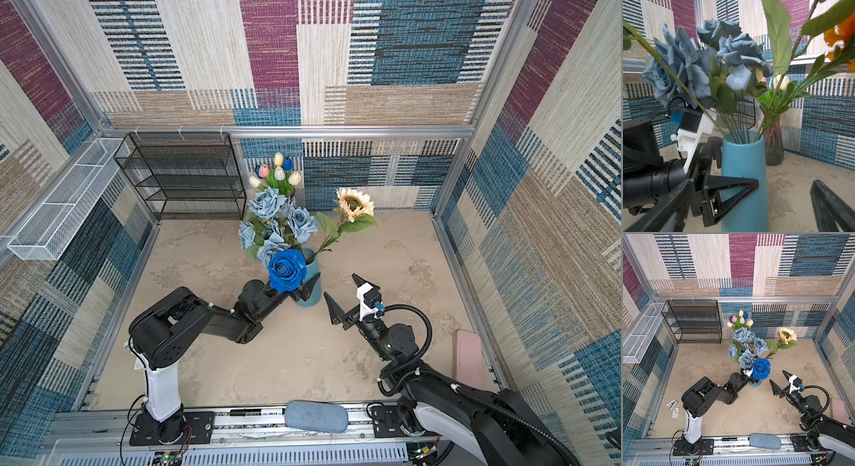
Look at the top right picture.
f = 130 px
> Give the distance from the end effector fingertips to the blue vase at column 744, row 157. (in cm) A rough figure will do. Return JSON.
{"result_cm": 11}
